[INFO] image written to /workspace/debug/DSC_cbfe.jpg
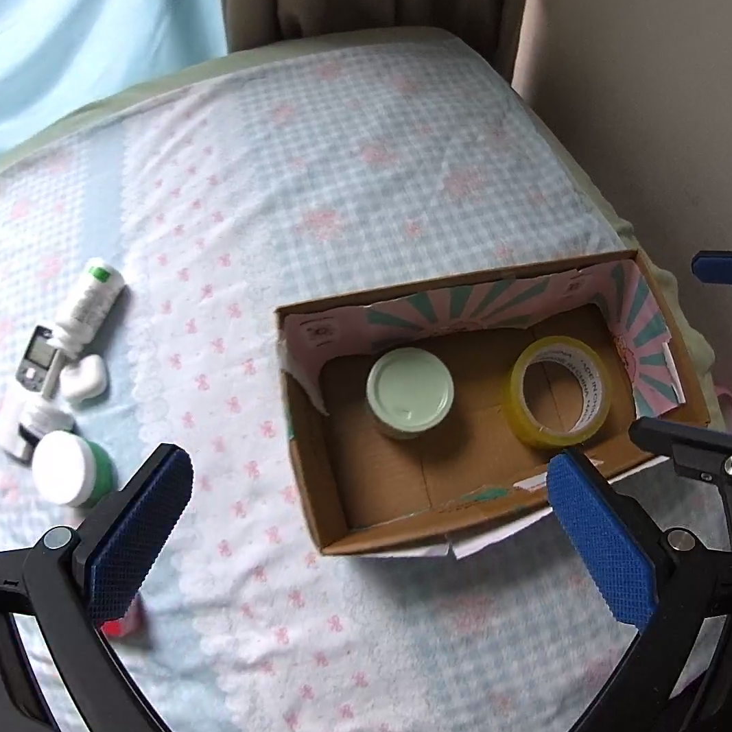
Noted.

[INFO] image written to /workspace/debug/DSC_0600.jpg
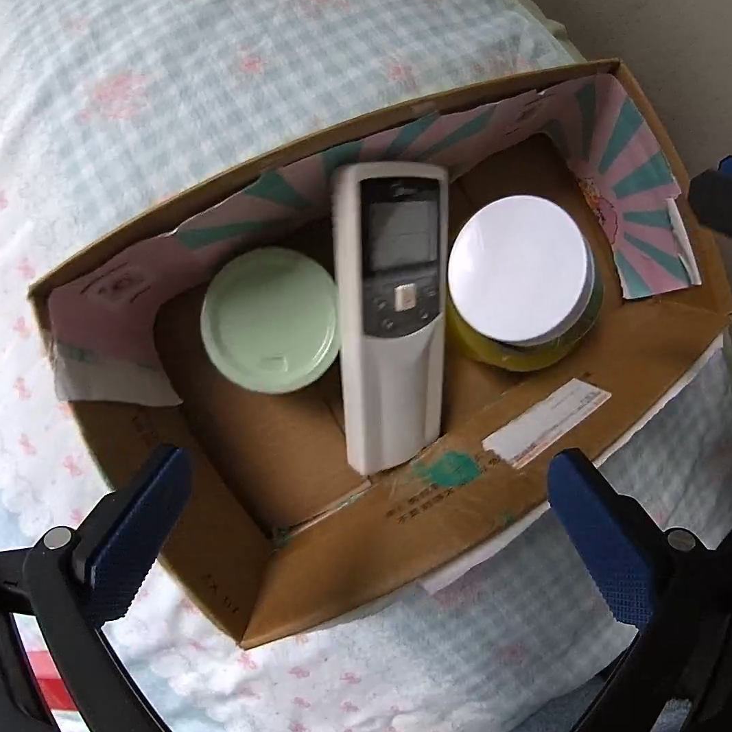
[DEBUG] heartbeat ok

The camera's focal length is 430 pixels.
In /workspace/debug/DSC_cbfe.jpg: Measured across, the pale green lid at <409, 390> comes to 0.07 m.
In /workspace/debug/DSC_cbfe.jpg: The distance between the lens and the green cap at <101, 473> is 0.32 m.
